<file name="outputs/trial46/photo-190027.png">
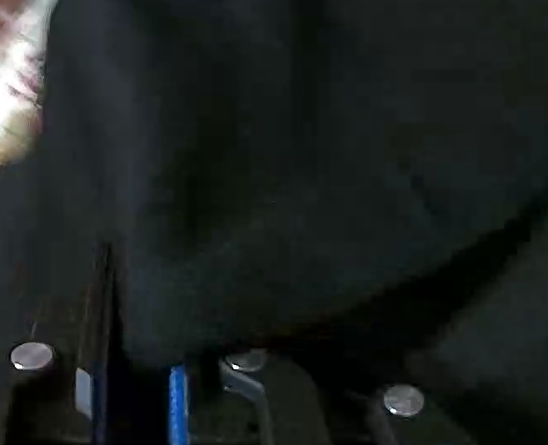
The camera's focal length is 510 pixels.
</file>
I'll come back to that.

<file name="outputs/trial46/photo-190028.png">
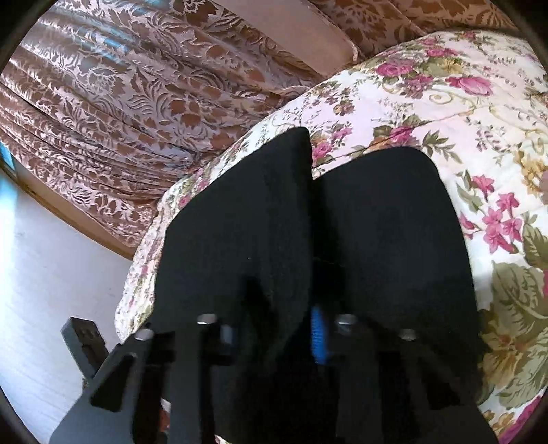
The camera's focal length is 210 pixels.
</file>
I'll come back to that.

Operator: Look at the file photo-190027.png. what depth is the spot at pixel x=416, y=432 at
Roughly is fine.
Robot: Around 7 cm.
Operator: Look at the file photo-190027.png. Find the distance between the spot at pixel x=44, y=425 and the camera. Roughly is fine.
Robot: Close to 7 cm.
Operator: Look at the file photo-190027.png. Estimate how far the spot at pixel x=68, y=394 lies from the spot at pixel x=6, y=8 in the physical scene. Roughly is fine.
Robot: Somewhere around 61 cm.
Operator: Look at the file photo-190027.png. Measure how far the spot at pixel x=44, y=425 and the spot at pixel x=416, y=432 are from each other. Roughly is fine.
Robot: Close to 5 cm.
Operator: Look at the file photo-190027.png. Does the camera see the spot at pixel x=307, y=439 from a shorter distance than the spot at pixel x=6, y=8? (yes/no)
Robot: Yes
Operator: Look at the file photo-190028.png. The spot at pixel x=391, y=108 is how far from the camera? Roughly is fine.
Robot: 19 cm, roughly.
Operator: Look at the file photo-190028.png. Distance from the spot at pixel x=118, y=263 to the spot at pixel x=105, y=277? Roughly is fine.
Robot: I'd say 19 cm.
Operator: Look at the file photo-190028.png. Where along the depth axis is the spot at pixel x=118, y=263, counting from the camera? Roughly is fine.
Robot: Around 149 cm.
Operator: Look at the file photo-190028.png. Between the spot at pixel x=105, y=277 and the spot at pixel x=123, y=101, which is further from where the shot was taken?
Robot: The spot at pixel x=105, y=277 is the more distant one.
